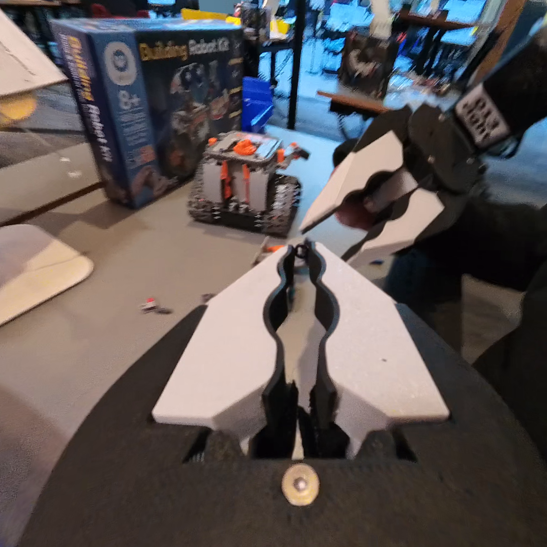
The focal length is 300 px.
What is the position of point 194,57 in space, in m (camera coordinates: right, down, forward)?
(-0.119, -0.335, 0.486)

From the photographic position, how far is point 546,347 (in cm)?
22.4

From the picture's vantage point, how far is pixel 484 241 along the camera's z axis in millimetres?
343

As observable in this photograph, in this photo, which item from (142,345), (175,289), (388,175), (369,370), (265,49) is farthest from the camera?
(265,49)

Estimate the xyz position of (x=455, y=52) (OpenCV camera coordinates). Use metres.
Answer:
(2.786, -3.344, 4.335)

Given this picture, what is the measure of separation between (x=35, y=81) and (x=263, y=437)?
447 mm

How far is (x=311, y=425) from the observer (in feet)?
0.854

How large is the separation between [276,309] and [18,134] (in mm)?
3426

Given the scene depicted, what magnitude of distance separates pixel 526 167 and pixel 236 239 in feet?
12.619

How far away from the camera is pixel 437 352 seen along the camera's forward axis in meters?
0.074

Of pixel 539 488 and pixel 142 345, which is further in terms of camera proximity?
pixel 142 345

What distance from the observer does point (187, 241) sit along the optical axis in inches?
17.78

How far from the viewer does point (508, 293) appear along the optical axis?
0.492 m

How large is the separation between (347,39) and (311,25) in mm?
4194

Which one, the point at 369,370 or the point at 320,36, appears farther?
the point at 320,36

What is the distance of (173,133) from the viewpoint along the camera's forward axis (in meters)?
0.510

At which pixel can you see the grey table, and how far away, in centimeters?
[101, 306], 35.4 centimeters

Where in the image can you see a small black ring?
[300,250]

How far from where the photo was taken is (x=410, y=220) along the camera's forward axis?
0.657ft
